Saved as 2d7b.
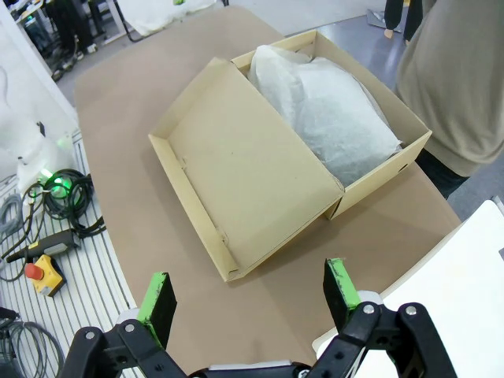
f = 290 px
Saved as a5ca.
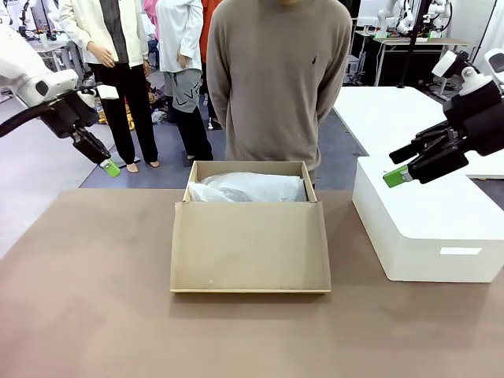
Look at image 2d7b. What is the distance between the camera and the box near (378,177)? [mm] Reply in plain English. It's roughly 424 mm from the lens.
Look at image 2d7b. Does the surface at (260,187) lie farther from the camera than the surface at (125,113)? No.
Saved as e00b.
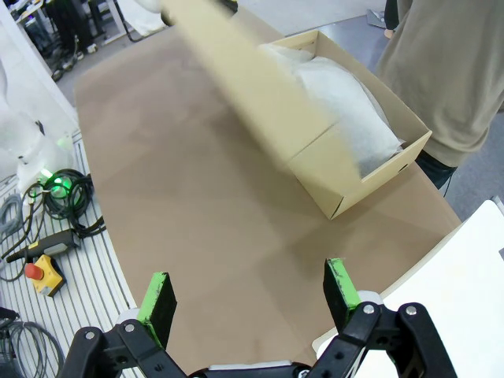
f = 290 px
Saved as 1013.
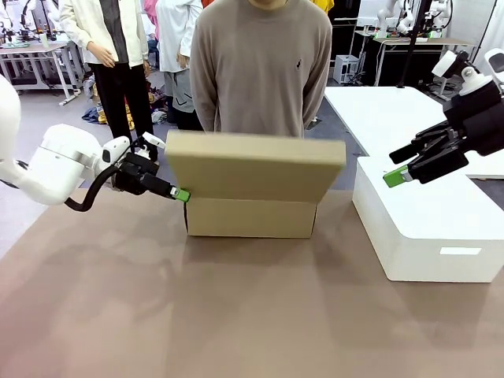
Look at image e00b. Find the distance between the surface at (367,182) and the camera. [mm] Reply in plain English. The camera is 410 mm from the surface at (367,182).
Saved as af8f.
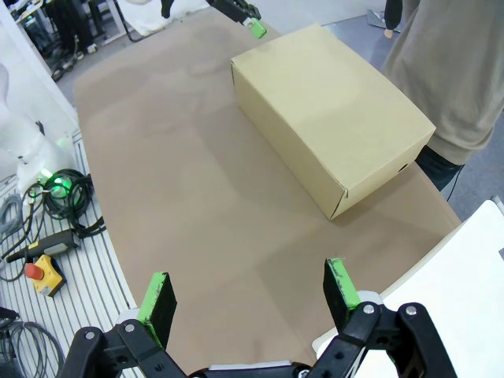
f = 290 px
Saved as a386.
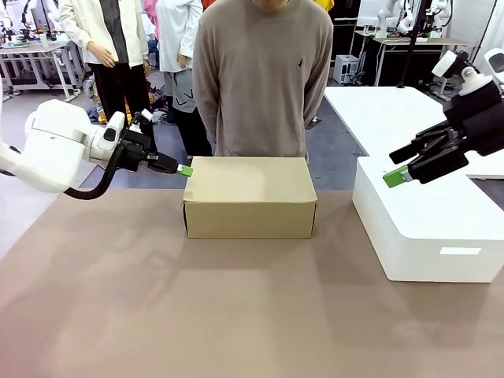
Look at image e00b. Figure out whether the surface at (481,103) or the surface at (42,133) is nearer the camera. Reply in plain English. The surface at (481,103).
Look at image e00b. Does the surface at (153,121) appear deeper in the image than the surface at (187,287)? Yes.
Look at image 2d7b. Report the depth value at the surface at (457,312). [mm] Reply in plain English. The surface at (457,312) sits about 275 mm away.
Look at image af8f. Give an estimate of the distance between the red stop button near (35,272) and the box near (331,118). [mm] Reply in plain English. Best guess: 714 mm.
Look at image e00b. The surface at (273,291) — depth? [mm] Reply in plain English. Approximately 437 mm.
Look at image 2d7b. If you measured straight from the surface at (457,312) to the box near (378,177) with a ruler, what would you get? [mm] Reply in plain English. approx 240 mm
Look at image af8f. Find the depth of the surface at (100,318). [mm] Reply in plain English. 555 mm or so.
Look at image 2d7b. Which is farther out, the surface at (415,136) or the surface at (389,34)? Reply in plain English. The surface at (389,34) is further.
